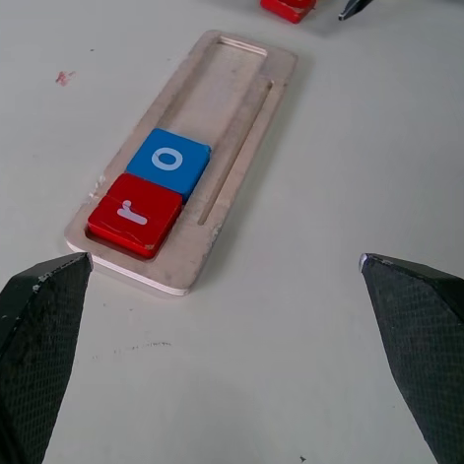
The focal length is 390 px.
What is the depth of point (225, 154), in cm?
18.7
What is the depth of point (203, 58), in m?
0.219
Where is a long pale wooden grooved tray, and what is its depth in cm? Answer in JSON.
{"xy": [220, 100], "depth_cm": 20.8}
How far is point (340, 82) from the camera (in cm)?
22.2
